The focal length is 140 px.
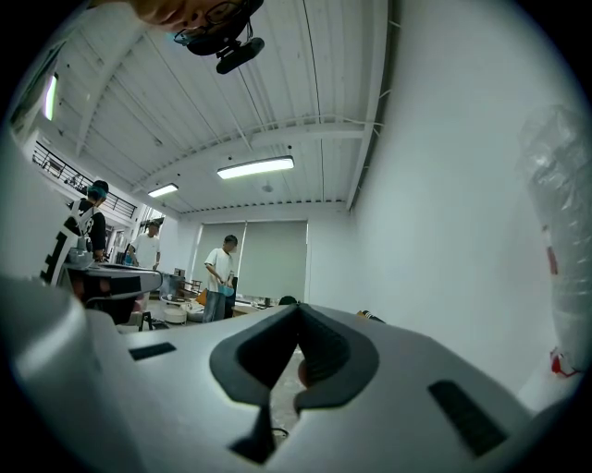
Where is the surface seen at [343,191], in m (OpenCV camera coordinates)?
(1.016, -0.982, 2.928)

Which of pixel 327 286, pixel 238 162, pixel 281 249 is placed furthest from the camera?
pixel 281 249

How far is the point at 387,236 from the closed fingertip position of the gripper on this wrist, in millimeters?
1667

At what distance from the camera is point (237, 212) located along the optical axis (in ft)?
12.76

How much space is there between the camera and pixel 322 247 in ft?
10.32

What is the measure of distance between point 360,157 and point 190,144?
2.70m

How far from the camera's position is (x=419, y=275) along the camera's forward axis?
813 millimetres

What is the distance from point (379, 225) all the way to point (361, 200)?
104.0cm

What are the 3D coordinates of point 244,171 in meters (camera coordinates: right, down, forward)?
(-0.795, -0.971, 1.910)

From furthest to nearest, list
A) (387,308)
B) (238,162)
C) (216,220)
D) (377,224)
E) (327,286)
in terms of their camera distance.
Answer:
1. (216,220)
2. (327,286)
3. (238,162)
4. (377,224)
5. (387,308)

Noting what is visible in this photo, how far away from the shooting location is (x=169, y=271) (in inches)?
147.81

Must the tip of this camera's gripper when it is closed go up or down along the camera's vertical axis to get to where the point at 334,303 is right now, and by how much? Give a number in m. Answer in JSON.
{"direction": "down", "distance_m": 1.382}

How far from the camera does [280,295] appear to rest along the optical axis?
3224 mm

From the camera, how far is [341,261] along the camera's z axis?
2945 millimetres

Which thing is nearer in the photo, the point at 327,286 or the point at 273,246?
the point at 327,286

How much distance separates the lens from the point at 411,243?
3.131 ft

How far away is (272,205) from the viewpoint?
145.42 inches

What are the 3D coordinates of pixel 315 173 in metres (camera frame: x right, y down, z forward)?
(0.337, -1.168, 2.449)

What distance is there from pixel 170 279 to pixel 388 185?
5.25m

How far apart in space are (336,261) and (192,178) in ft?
12.20

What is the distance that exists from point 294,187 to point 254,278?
2.45 m

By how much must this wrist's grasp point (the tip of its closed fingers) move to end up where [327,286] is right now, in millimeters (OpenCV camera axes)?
(656, 1046, 2759)

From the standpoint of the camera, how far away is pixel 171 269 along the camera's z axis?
3.83 meters

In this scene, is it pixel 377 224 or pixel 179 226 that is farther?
pixel 179 226

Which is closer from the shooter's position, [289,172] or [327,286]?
[289,172]

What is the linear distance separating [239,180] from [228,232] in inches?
72.11

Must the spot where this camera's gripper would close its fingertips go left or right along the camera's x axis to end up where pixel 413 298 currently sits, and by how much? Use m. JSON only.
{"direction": "right", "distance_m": 0.905}
